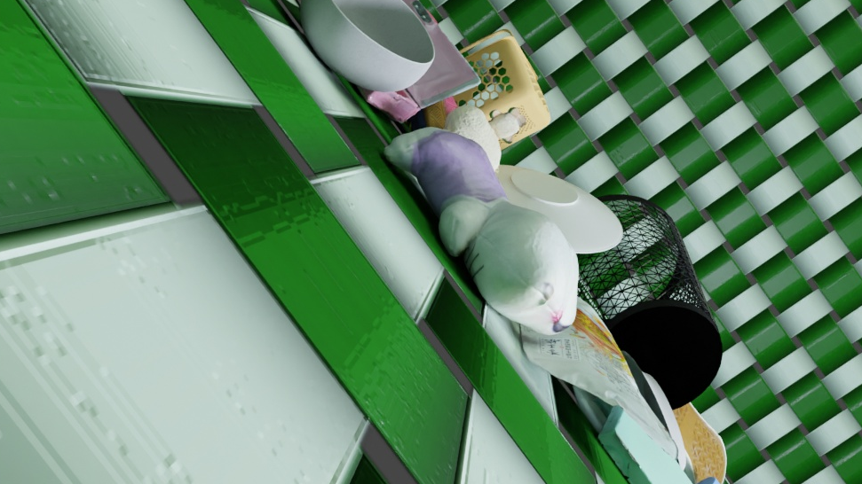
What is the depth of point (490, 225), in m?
0.672
